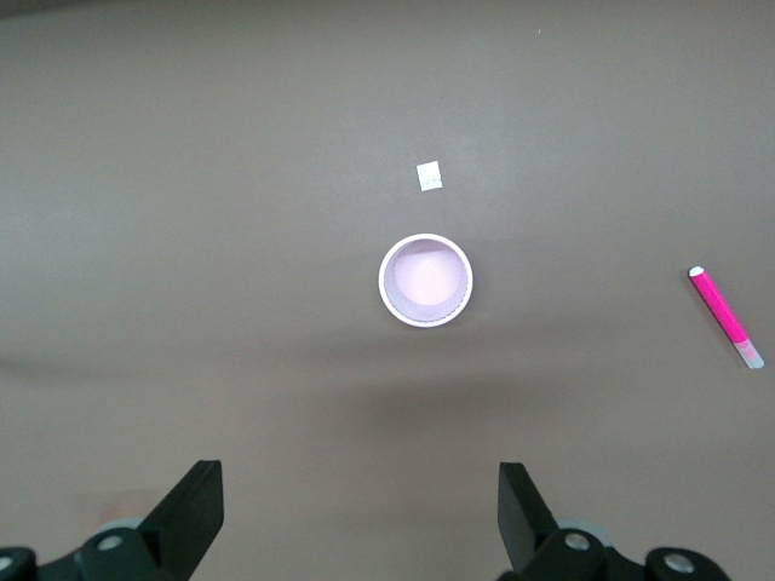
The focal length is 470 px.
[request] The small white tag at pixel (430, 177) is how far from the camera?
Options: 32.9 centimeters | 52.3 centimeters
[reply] 52.3 centimeters
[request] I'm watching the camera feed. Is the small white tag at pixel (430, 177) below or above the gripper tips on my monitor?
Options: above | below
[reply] above
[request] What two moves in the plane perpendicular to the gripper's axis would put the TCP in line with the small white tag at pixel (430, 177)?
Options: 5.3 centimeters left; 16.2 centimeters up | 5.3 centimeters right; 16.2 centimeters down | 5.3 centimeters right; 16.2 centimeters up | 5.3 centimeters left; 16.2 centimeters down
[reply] 5.3 centimeters right; 16.2 centimeters up
